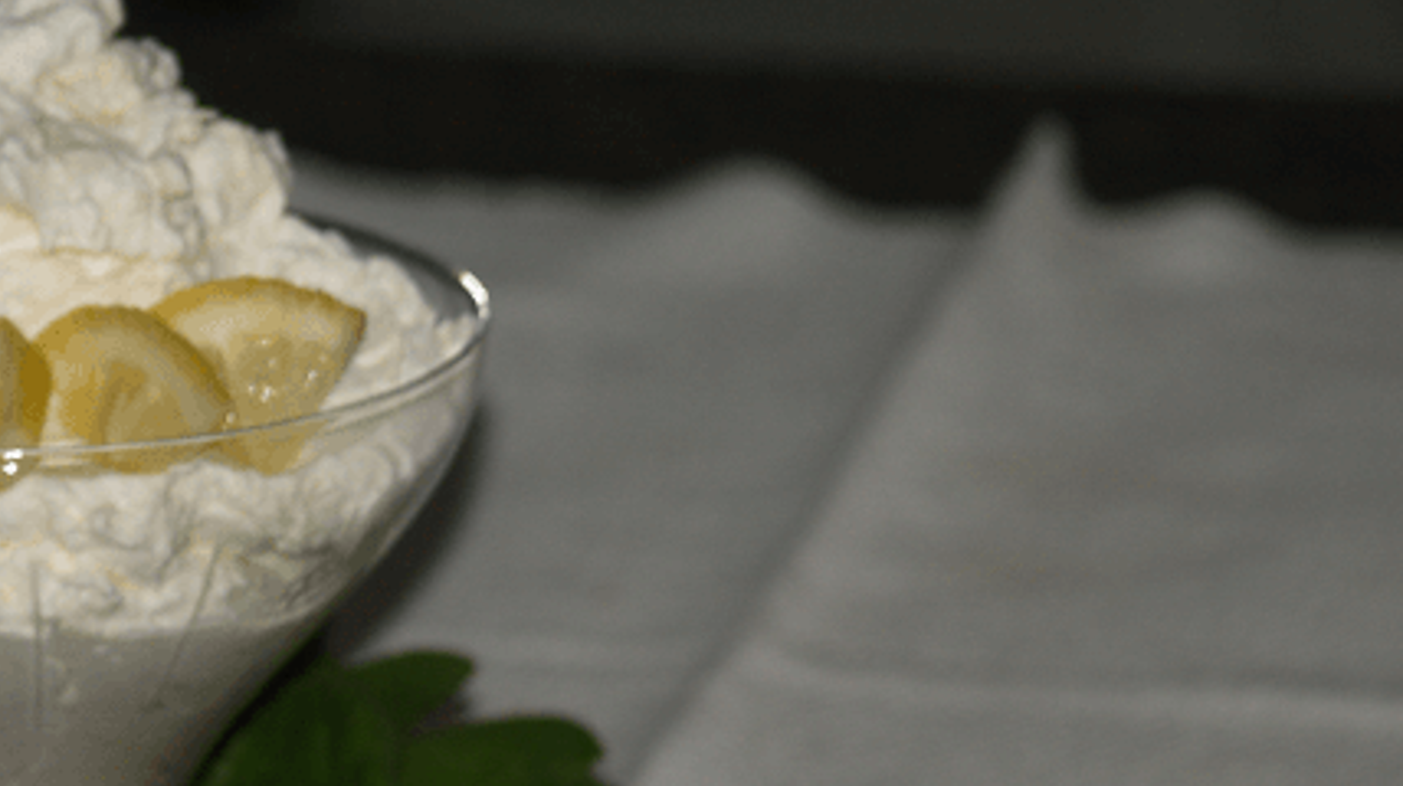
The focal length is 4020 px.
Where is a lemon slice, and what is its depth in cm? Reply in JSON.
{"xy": [267, 352], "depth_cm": 47.9}
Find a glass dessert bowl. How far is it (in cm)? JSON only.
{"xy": [14, 568], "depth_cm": 46.9}
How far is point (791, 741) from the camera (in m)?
0.629
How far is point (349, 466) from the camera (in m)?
0.487
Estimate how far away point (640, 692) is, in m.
0.646
